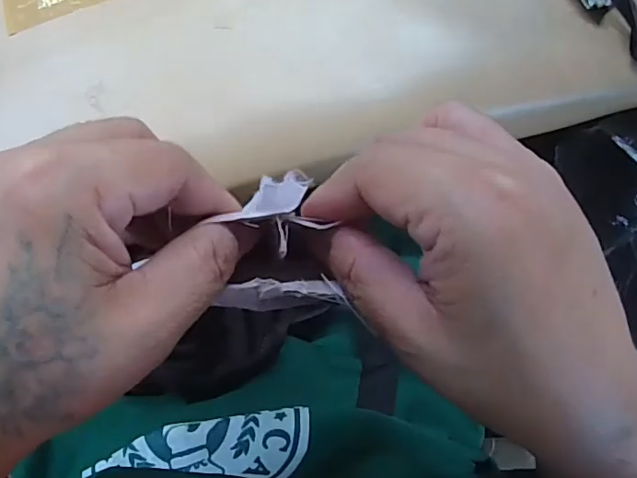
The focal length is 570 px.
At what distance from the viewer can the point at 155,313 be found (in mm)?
132

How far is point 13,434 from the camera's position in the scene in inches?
4.40

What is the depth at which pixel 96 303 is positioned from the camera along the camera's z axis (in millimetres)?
120

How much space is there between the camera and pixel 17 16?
0.33 m
